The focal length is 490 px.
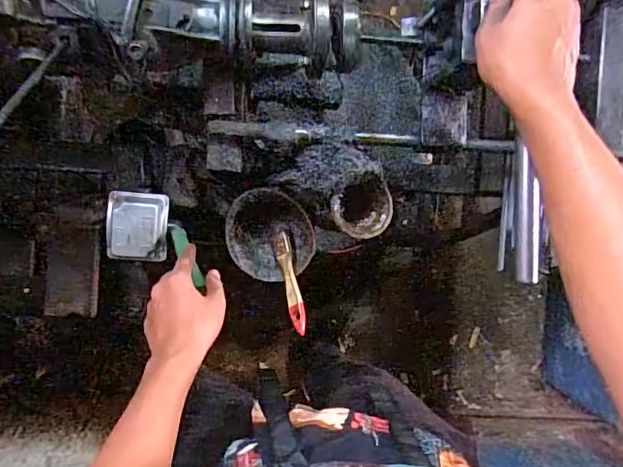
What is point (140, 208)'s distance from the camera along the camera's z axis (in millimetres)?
600

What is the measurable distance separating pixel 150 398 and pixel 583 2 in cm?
71.0

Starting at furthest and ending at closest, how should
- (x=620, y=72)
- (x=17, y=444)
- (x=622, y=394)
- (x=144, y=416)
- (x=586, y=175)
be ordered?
(x=17, y=444)
(x=620, y=72)
(x=144, y=416)
(x=586, y=175)
(x=622, y=394)

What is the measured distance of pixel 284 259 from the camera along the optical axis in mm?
660

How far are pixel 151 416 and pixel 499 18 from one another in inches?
16.83

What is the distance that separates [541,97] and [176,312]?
37.3 centimetres

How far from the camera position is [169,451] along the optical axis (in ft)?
1.32

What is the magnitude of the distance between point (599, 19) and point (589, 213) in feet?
1.53

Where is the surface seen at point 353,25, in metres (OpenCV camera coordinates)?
(0.044, -0.217, 0.510)

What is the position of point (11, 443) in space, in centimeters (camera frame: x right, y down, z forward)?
(-66.0, 46.3, 107.7)

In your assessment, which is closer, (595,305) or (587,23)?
(595,305)

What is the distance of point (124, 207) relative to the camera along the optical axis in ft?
1.95

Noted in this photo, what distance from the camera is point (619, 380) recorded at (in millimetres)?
279

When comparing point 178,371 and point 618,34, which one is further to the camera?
point 618,34

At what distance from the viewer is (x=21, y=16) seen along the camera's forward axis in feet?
1.51

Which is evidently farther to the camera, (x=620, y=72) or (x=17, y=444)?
(x=17, y=444)

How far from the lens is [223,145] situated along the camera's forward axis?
0.57 metres

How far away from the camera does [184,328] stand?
1.567ft

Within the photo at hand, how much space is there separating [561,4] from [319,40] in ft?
0.75

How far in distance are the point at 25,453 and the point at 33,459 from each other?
34mm

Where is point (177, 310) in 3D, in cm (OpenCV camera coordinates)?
(-13.4, 7.7, 48.9)

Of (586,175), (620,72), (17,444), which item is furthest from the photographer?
(17,444)

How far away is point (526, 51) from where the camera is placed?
365mm
